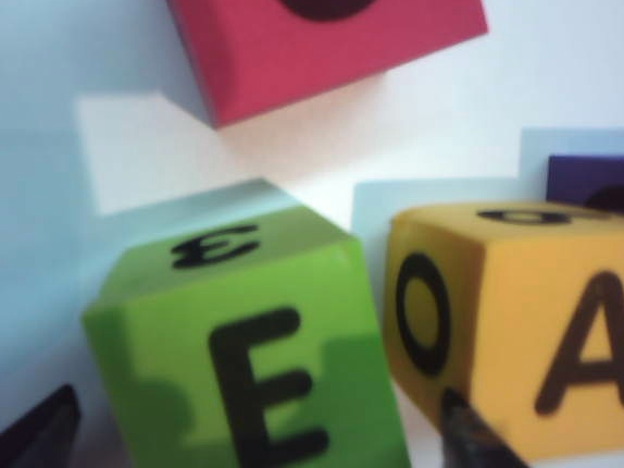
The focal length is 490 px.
Prompt: If the yellow block at pixel (523, 328) were picked up and set down at the red block at pixel (319, 16), which way would it have moved across the image: left or right?
Response: left

Prompt: Which way in the image, up or down, should the robot move the red block at pixel (319, 16) to put it at the yellow block at pixel (523, 328)?
Response: down

